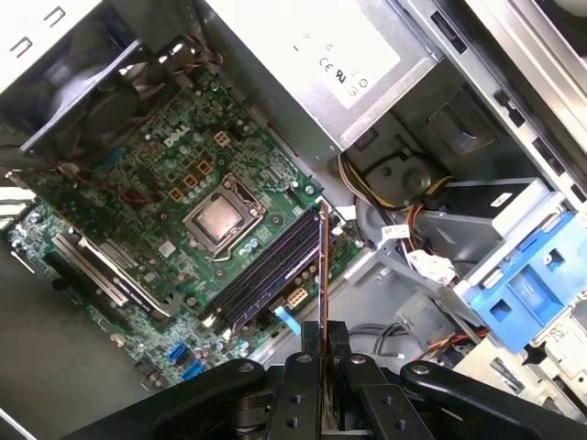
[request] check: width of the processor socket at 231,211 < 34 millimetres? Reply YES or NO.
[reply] NO
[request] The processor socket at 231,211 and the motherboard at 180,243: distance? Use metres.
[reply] Somewhere around 0.058 metres.
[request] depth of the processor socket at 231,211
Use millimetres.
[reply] That's 343 millimetres.
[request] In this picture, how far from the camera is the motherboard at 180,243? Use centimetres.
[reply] Close to 34.5 centimetres.
